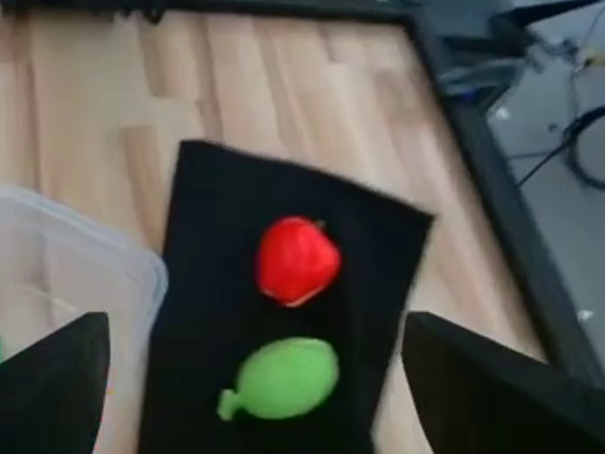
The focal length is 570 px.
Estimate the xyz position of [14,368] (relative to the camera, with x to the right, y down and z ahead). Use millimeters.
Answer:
(-40, 20, 73)

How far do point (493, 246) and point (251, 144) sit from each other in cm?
23.6

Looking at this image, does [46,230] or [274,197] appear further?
[274,197]

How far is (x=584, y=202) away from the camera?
1.939 m

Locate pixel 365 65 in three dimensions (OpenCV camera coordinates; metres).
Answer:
(0.060, -0.162, 0.593)

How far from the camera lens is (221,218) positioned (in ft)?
1.426

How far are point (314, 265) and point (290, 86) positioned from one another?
20.8 cm

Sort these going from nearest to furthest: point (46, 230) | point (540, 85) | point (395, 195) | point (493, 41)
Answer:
point (46, 230) → point (395, 195) → point (493, 41) → point (540, 85)

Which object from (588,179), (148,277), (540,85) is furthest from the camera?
(540,85)

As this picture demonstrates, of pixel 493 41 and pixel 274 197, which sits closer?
pixel 274 197

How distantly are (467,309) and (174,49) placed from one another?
0.337 m

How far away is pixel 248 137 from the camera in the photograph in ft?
1.609

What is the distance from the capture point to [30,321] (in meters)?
0.348

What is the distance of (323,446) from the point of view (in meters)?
0.379

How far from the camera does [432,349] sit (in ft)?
0.329

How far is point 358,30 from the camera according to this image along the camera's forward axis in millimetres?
615

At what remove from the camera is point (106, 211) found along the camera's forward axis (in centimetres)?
40.6

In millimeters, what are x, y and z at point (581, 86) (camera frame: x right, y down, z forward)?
(985, -503, 2235)

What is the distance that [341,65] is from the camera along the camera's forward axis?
57.8 centimetres

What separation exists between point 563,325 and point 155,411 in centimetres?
35.0

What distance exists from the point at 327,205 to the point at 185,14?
230 mm

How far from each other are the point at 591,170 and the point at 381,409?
1819 mm

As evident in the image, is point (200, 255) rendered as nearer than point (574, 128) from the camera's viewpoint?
Yes
